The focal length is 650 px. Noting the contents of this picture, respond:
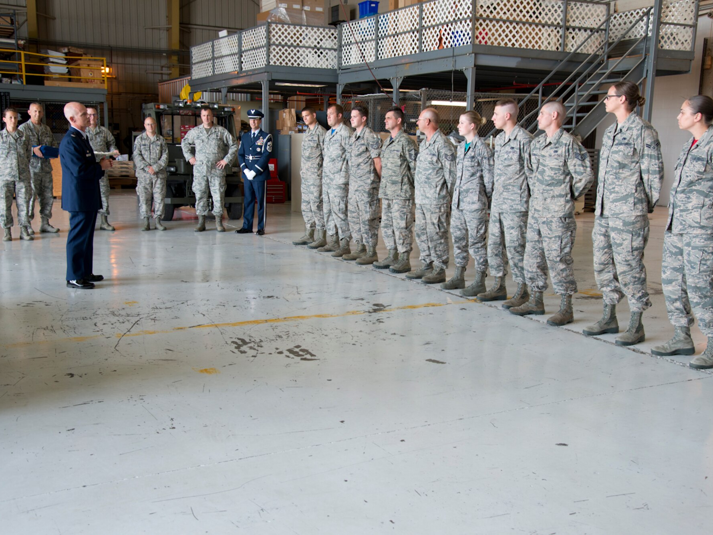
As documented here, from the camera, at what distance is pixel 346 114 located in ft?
52.2

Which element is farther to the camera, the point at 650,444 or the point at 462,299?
the point at 462,299

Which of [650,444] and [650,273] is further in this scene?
[650,273]

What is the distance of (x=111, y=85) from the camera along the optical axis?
2570cm

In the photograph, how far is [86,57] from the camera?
18205mm

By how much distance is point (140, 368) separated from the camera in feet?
13.0

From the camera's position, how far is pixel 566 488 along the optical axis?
2.62 m

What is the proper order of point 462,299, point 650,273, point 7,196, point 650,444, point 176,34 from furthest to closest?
point 176,34 > point 7,196 > point 650,273 > point 462,299 > point 650,444

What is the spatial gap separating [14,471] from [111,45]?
2590 cm

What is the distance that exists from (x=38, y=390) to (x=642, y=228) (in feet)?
12.9

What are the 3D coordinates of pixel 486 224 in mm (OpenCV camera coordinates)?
(1202, -399, 5956)

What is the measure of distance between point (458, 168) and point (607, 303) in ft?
6.13

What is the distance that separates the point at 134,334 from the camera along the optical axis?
4675 millimetres

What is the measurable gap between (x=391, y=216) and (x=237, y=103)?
46.1 ft

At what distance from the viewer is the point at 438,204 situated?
6.32 meters

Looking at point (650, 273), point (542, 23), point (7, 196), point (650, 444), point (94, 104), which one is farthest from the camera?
point (94, 104)

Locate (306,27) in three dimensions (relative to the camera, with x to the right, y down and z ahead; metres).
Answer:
(-1.08, -5.15, 13.91)

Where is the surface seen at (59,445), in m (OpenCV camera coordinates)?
(-1.35, 0.81, 2.94)

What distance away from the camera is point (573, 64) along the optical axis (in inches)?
454

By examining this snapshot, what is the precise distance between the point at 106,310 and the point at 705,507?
177 inches

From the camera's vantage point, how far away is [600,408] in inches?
135

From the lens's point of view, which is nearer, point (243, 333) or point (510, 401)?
point (510, 401)

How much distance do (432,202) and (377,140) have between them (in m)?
1.36
